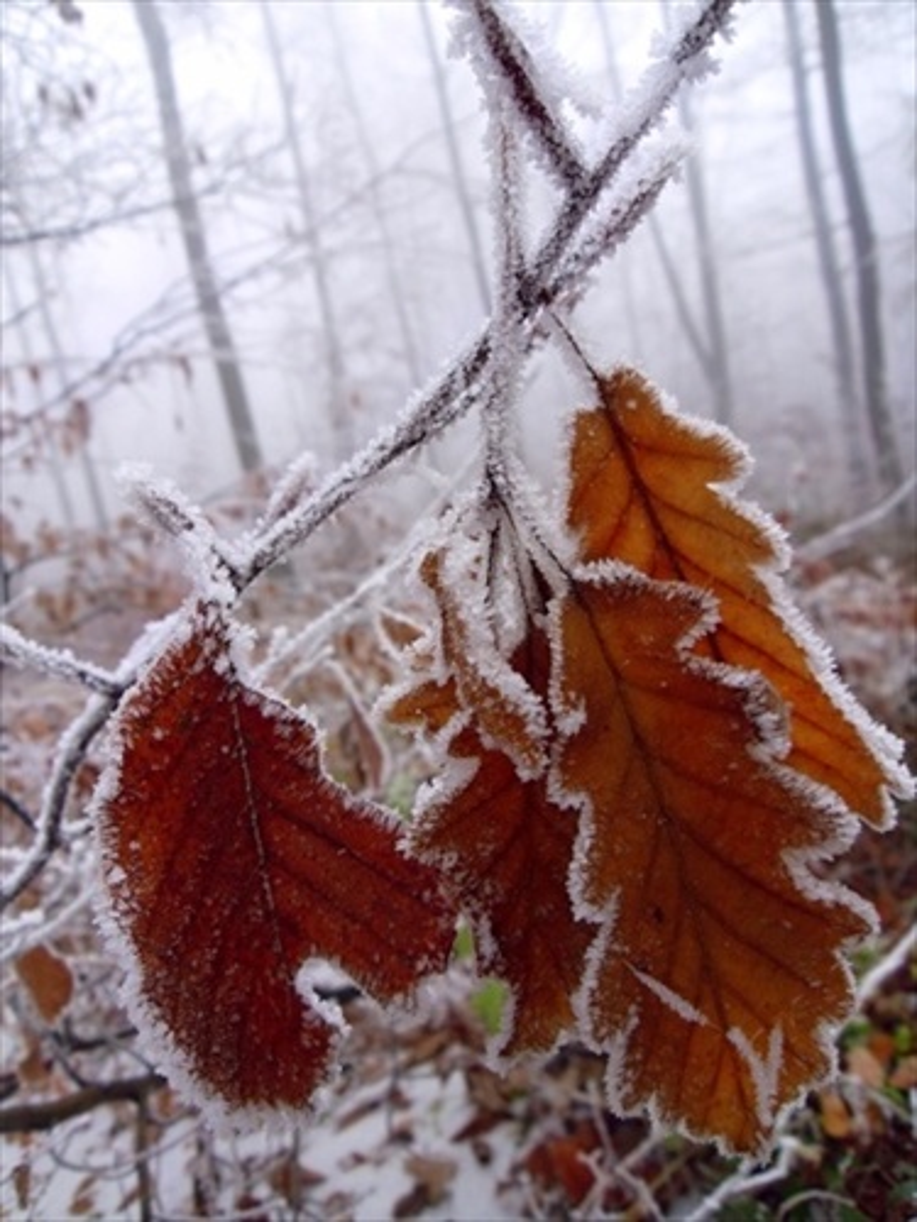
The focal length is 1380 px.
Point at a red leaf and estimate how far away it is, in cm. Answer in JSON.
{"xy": [248, 878], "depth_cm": 20.7}
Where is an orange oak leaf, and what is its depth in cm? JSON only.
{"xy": [695, 863], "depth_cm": 21.2}
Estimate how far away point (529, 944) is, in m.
0.22
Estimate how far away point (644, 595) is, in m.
0.21
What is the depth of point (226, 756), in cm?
20.6
